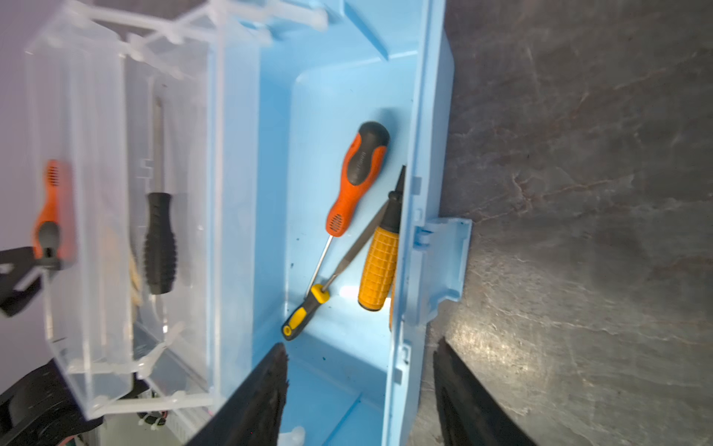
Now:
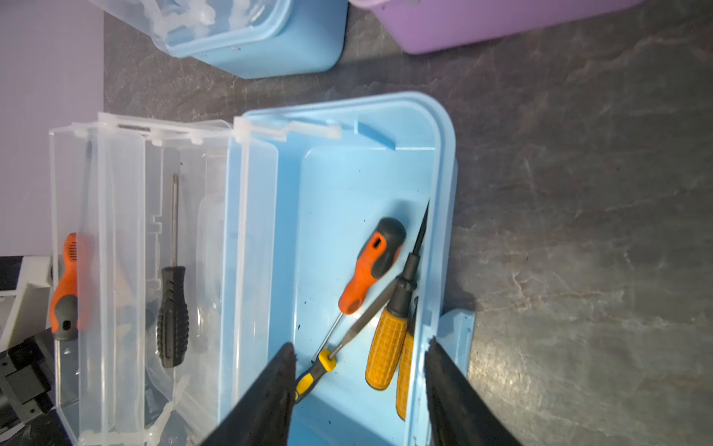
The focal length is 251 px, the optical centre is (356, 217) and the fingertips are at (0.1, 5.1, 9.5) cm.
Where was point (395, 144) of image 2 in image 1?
[387, 52]
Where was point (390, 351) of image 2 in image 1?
[382, 268]
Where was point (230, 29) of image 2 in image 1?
out of view
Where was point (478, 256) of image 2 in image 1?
[476, 162]
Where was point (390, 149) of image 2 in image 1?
[382, 58]
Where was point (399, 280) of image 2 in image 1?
[392, 195]
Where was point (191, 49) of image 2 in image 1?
out of view
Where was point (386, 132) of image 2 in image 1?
[376, 32]
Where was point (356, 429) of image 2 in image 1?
[350, 362]
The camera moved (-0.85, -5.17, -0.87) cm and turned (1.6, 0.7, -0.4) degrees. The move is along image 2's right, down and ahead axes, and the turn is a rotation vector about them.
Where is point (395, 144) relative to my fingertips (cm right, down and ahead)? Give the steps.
In image 1: (387, 52)
Lens distortion: small
With the camera's turn undone = (387, 52) rotated by (-1.6, -0.7, 0.4) degrees = (384, 62)
Parallax in y = 62 − 144 = -82 px
Pixels from centre = 62 − 217 = -155 px
Depth = (focal length × move down − pixels from centre × move ahead) / parallax = (251 × (-5.17) − (-155) × (-0.87)) / (-82) = (-1297.67 − 134.85) / (-82) = -1432.52 / (-82) = 17.5 cm
Right of the camera ≈ 2.7 cm
Down from the camera ≈ -4.8 cm
Offset = (right, down, depth) − fingertips = (2.7, -4.8, 17.5) − (0.1, 5.1, 9.5) = (2.6, -9.9, 8.0) cm
If I closed now, would that point be between the fingertips? no
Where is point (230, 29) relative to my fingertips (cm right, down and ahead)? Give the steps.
In image 1: out of view, so can't triangulate
Estimated depth ≈ 16.5 cm
Right of the camera ≈ -8.3 cm
Down from the camera ≈ -11.6 cm
Offset = (right, down, depth) − fingertips = (-8.3, -11.6, 16.5) − (0.1, 5.1, 9.5) = (-8.4, -16.7, 7.0) cm
If I closed now, would that point be between the fingertips? no
